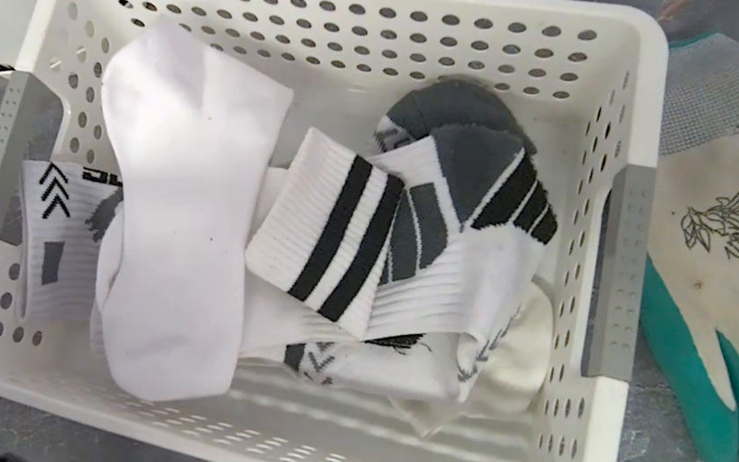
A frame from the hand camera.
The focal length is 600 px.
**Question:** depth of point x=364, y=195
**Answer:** 0.275 m

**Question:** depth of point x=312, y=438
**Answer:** 0.299 m

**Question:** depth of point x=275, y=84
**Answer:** 0.304 m

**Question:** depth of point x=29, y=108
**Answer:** 0.284 m

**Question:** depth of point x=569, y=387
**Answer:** 0.259 m

